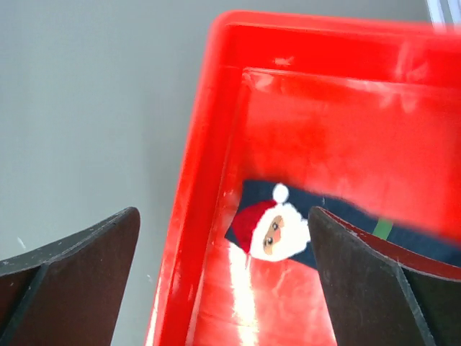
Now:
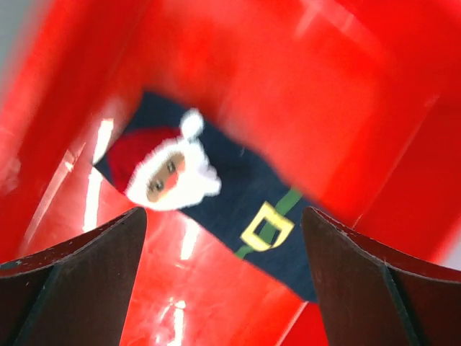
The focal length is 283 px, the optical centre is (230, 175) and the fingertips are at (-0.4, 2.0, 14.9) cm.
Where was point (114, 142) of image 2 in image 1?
[233, 219]
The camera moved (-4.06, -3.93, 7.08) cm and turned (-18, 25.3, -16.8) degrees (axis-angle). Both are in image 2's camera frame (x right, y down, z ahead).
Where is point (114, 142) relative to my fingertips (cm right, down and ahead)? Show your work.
Match in image 1: (233, 219)
Lens distortion: small
With the camera's turn undone = (233, 219) rotated by (18, -25.3, 16.8) degrees = (100, 108)
Shift in y = 108 - 142 = -34 px
Pixels from centre = 108 - 175 = -67 px
Depth = (focal length · move down - pixels from centre · move ahead) / shift = (283 · (-3.93) - (-67) · 7.08) / (-34) = (-1112.19 - (-474.36)) / (-34) = -637.83 / (-34) = 18.8 cm
Right of the camera = (x - centre x) · depth / focal length = (114 - 230) · 18.8 / 283 = -7.7 cm
Down from the camera = (y - centre y) · depth / focal length = (142 - 175) · 18.8 / 283 = -2.2 cm
From the fingertips = (right, down, depth) - fingertips = (-7.7, -2.2, 18.8) - (-0.4, 2.0, 14.9) = (-7.3, -4.2, 3.9) cm
Is that point where the fingertips would close? no
